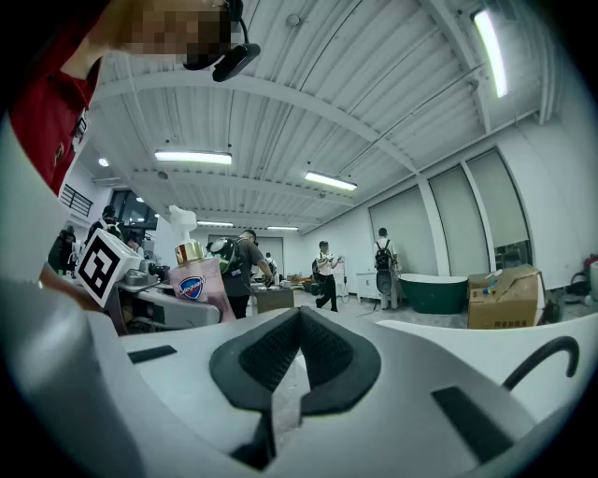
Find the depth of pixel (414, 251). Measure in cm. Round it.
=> 270 centimeters from the camera.
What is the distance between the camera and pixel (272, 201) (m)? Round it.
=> Roughly 3.99 meters from the viewpoint.
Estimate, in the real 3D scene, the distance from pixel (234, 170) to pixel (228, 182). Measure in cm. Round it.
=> Approximately 30 centimeters.
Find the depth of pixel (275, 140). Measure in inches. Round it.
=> 77 inches or so.
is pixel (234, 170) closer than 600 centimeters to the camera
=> Yes.
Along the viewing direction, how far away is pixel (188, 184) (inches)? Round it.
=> That's 106 inches.
